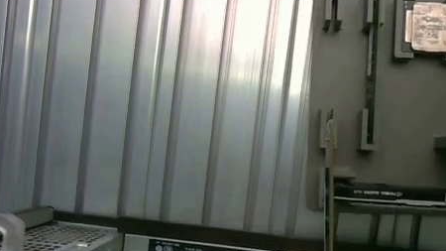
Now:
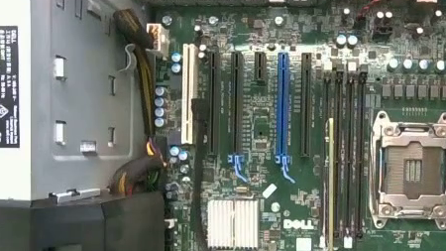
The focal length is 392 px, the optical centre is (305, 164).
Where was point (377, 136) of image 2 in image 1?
out of view
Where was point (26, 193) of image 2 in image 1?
out of view
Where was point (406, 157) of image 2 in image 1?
out of view
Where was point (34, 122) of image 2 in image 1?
out of view
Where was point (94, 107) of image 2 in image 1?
out of view
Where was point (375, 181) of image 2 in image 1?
out of view
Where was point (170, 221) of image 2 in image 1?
out of view
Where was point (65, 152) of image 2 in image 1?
out of view
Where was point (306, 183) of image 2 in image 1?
out of view
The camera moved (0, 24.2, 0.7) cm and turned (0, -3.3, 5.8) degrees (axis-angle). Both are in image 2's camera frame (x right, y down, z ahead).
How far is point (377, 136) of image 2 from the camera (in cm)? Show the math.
In image 1: out of view, so can't triangulate
Depth by eye ≈ 34.5 cm
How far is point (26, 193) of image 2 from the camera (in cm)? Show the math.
In image 1: out of view, so can't triangulate
Depth by eye ≈ 20.9 cm
